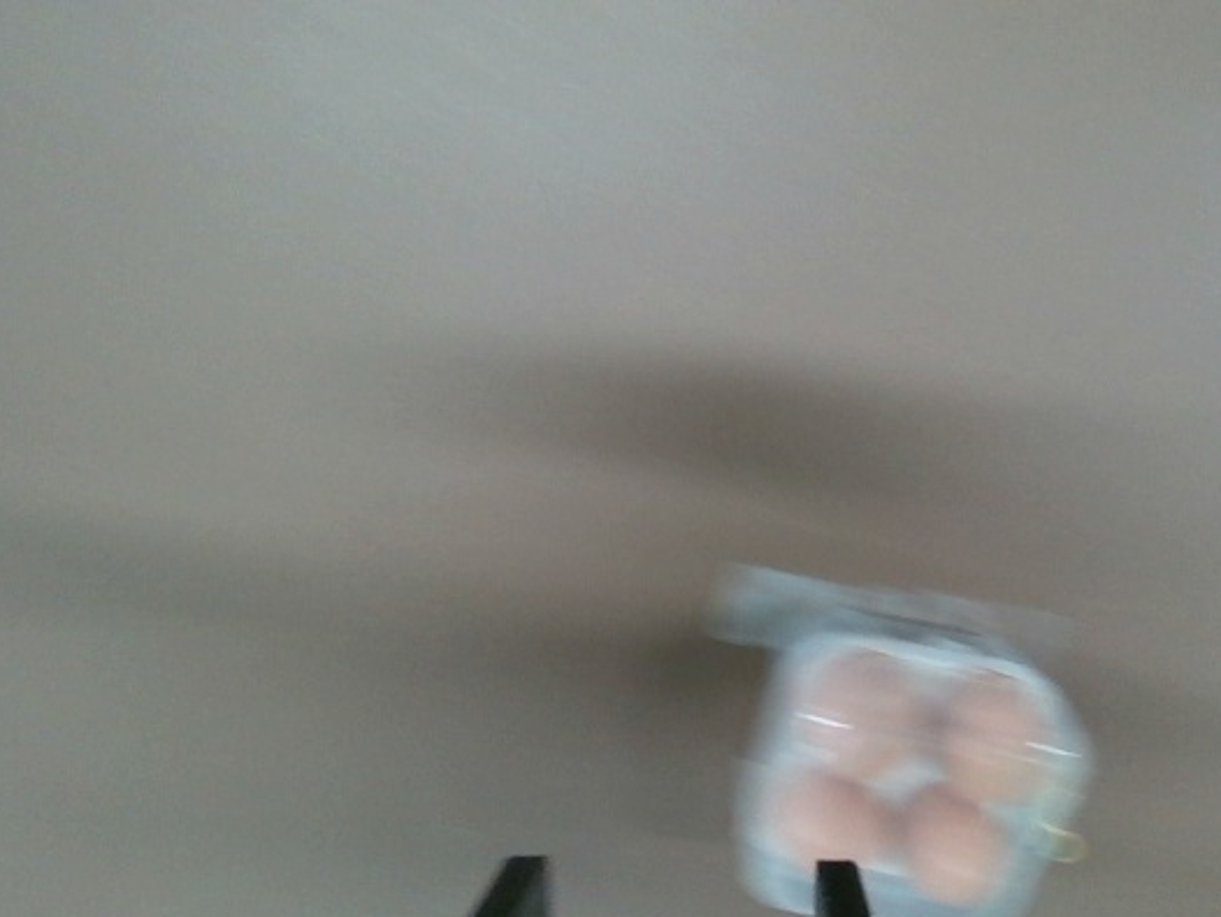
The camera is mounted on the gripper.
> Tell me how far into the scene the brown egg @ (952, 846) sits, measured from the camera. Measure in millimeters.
About 340 millimeters
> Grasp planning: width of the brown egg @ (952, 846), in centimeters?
About 4.3 centimeters
